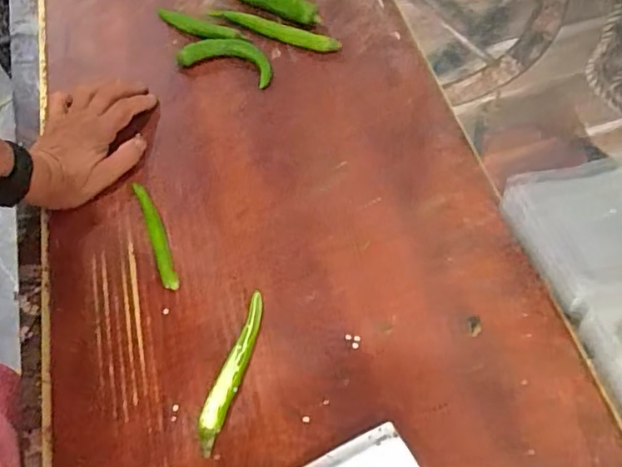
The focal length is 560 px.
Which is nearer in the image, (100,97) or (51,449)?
(51,449)

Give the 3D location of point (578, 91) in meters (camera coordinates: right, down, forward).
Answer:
(0.268, -0.145, 0.595)

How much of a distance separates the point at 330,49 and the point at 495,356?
339mm

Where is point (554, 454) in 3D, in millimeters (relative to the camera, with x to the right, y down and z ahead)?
(163, 149, 418)

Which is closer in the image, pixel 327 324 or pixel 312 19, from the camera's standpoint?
pixel 327 324

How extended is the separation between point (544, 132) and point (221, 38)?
338 millimetres

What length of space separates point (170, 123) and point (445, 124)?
27.0cm

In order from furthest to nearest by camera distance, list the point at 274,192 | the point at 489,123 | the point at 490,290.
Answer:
the point at 489,123
the point at 274,192
the point at 490,290

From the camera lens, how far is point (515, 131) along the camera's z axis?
0.572 meters

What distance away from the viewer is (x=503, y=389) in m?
0.438

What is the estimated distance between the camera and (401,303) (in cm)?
46.9

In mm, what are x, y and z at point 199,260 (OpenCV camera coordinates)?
(-96, 23, 479)

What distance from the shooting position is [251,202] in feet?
1.691

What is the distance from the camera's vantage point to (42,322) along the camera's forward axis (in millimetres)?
462

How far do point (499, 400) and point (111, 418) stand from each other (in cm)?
28.5

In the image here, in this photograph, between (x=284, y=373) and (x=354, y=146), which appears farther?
(x=354, y=146)

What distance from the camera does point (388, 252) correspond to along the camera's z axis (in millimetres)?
491

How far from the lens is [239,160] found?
539 millimetres

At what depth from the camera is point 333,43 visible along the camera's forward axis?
0.585m

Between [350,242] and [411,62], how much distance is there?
22.8 cm

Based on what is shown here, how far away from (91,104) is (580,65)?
0.504 metres

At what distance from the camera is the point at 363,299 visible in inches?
18.46

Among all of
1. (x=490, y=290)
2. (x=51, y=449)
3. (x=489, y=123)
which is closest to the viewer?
(x=51, y=449)
